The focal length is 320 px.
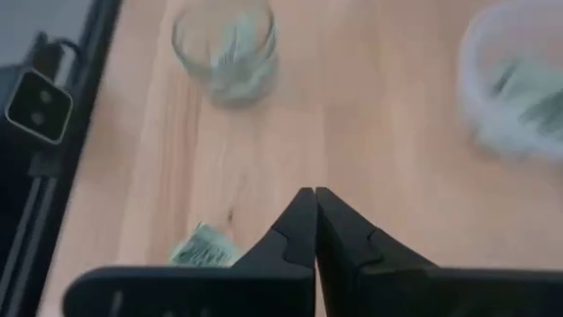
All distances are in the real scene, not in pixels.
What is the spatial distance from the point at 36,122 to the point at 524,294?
0.264 meters

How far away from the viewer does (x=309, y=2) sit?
0.902 feet

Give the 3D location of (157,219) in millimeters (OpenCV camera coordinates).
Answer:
(-84, 41, 213)

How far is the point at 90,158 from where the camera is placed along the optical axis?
0.779 feet

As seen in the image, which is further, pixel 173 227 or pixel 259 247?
pixel 173 227

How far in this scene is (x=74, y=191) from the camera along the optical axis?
0.228 metres

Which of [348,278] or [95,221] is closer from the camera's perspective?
[348,278]

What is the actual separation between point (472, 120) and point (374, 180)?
0.081 m

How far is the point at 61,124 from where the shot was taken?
22.9cm

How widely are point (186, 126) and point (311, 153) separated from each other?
97 millimetres

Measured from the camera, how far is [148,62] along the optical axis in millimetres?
268

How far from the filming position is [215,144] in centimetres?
23.0

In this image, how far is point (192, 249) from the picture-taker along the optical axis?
20.0cm

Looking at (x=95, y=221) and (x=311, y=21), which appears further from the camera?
(x=311, y=21)

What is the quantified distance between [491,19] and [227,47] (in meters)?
0.168

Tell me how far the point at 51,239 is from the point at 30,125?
7.9 centimetres

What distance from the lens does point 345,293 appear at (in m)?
0.067

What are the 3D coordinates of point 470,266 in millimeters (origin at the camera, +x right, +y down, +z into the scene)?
(109, 62, 182)

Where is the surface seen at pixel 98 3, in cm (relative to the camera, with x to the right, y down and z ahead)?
(-17.3, -14.7, 29.6)

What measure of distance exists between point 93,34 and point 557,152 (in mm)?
345

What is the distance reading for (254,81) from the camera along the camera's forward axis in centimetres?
22.5

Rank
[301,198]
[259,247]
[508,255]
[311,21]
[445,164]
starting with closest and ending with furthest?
[259,247] → [301,198] → [508,255] → [445,164] → [311,21]

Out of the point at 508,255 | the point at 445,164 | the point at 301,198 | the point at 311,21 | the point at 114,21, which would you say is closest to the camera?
the point at 301,198
